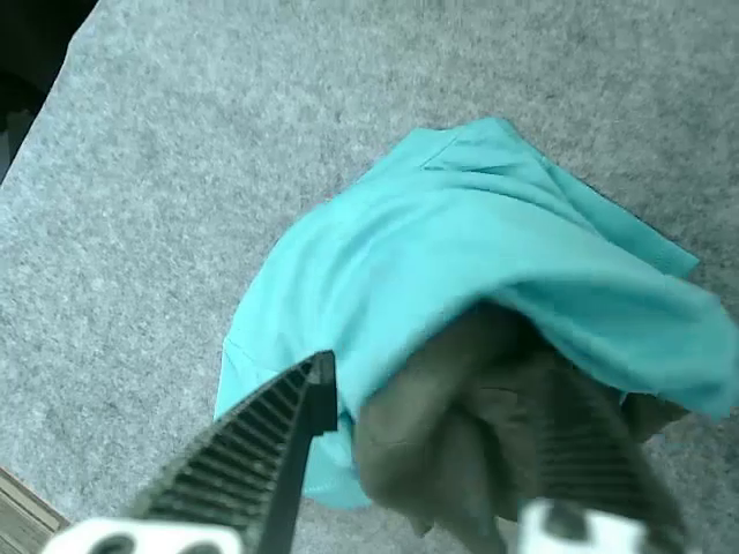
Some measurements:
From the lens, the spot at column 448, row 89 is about 30.7cm away.
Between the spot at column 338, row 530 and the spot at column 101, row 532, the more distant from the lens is the spot at column 338, row 530.
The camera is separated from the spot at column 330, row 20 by 32.8cm.
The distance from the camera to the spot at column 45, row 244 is 35.7cm.
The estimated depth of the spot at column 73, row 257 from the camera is 35.1cm.
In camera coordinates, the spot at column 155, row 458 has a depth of 32.1cm.
